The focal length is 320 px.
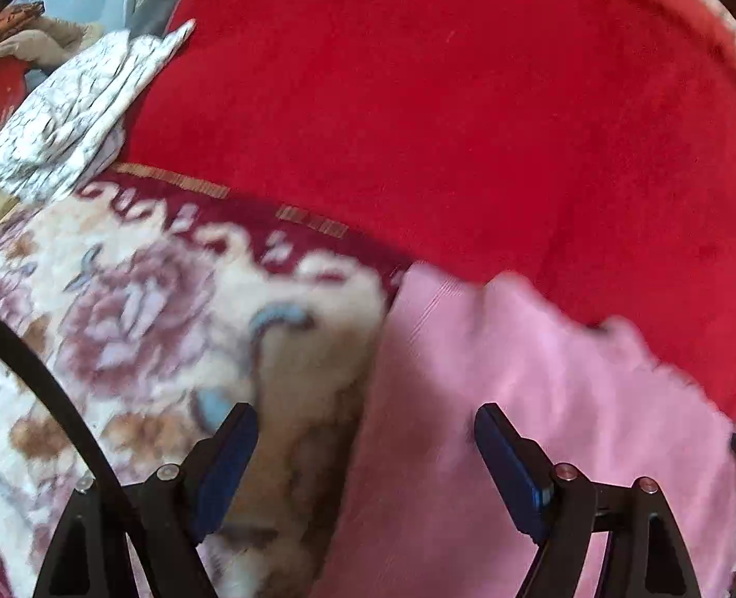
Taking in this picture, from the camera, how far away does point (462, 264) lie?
1.015 ft

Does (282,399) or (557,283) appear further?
(557,283)

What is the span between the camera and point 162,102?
31.5cm

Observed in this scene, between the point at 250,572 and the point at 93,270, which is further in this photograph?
the point at 93,270

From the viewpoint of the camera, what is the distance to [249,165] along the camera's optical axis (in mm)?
321

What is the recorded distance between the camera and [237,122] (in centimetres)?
31.8

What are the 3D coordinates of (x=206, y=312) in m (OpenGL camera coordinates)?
(-0.106, -0.008, -0.193)

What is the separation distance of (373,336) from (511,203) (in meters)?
0.23

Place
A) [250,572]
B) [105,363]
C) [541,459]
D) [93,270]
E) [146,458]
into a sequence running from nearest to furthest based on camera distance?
[541,459] < [250,572] < [146,458] < [105,363] < [93,270]

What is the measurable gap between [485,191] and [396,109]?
5.20 inches

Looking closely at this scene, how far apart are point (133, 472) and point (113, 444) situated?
0.02 meters

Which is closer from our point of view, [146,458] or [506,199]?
[146,458]

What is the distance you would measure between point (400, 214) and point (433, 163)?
6.8cm

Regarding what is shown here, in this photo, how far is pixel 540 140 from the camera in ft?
0.96

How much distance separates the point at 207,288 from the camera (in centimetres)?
20.8

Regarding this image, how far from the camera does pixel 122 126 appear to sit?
30.2 centimetres

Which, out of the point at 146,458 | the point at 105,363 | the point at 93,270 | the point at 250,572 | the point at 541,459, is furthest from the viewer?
the point at 93,270

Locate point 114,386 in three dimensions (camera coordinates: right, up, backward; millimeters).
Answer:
(-154, -50, -144)

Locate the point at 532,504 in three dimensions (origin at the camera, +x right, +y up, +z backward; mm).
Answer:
(43, -52, -62)

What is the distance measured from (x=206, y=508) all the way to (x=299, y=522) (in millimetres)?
76

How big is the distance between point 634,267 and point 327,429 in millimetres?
387

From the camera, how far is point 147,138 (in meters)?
0.33

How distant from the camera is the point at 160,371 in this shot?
15.8 cm
